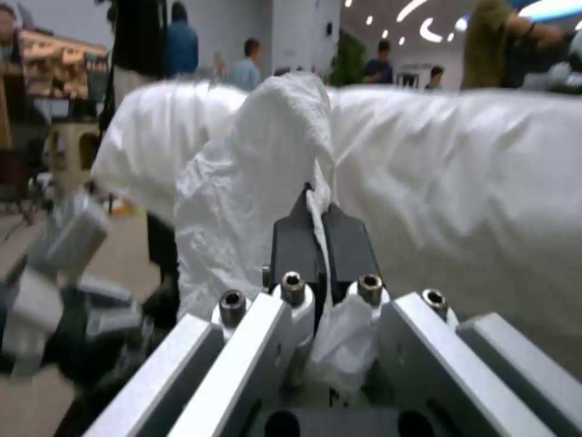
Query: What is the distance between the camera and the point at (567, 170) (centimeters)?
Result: 26.9
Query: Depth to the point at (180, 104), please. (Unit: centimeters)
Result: 58.3
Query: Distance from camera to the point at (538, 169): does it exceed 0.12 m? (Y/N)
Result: Y
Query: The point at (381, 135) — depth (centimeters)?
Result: 37.4
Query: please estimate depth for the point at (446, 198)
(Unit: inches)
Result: 12.7
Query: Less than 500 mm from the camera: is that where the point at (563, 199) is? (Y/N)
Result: Y
